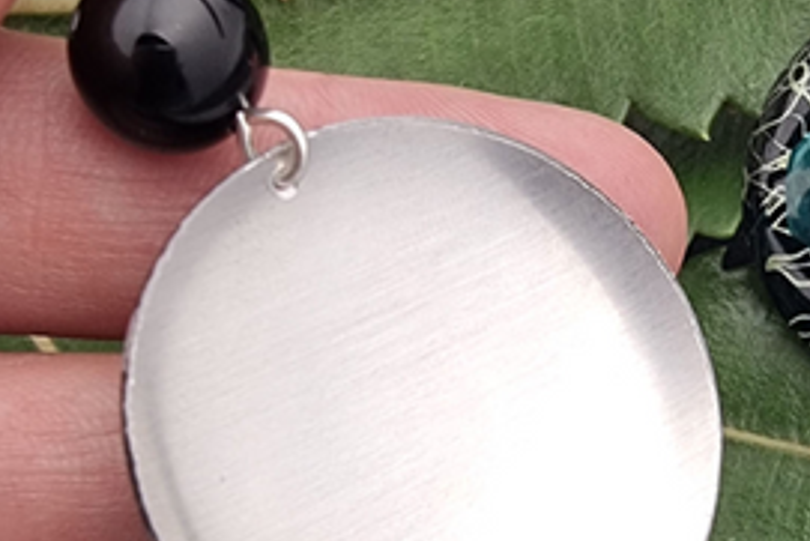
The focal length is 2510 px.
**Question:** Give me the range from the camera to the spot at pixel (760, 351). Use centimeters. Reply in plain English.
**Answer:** From the viewpoint of this photo, the spot at pixel (760, 351) is 15.5 cm away.

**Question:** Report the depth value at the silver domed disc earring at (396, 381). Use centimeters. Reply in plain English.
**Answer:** From where the picture was taken, the silver domed disc earring at (396, 381) is about 12.9 cm away.

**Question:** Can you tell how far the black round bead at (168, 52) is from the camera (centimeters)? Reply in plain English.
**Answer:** The z-distance from the camera to the black round bead at (168, 52) is 12.5 cm.

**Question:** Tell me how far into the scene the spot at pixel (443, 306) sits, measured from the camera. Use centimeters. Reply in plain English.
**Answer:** The estimated depth of the spot at pixel (443, 306) from the camera is 13.1 cm.

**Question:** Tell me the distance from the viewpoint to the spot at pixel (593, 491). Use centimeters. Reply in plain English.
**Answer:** In this image, the depth of the spot at pixel (593, 491) is roughly 13.0 cm.

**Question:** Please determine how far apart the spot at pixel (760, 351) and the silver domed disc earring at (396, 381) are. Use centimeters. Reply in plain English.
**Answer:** The distance from the spot at pixel (760, 351) to the silver domed disc earring at (396, 381) is 3.3 cm.

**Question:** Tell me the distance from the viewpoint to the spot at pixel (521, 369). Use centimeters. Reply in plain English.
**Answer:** Relative to the camera, the spot at pixel (521, 369) sits at a depth of 13.1 cm.

